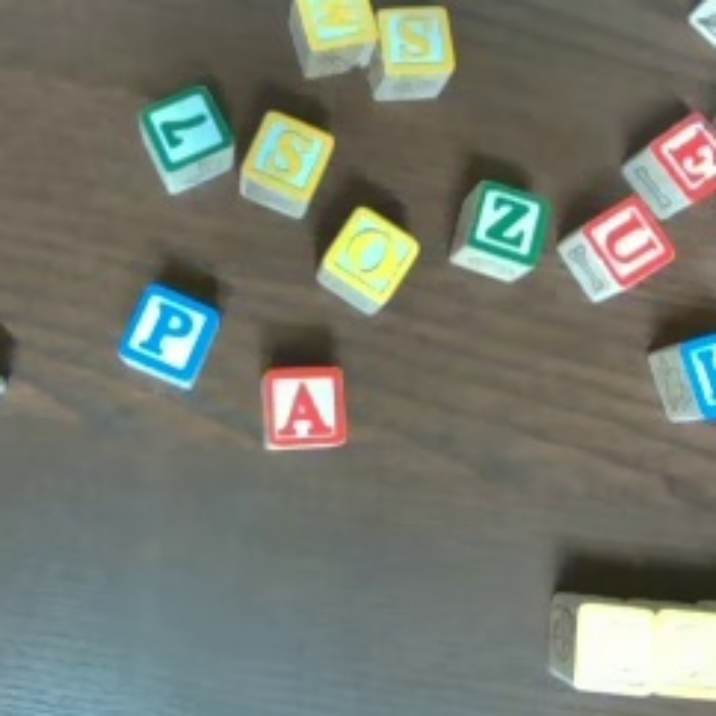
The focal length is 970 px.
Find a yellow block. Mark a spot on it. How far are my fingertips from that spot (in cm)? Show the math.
Where the fingertips would meet: at (293, 566), depth ≈ 9.5 cm
Yellow block: at (693, 640), depth ≈ 35.2 cm
Forward = object depth − fingertip depth = 35.2 − 9.5 = 25.7 cm
Right of the fingertips ≈ 14.5 cm
Down from the fingertips ≈ 11.9 cm
Straight-line distance = √(forward² + right² + down²) = √(25.7² + 14.5² + 11.9²) = 31.8 cm
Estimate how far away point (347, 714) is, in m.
0.36
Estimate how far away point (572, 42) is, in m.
0.44
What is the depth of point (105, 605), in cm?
36.5
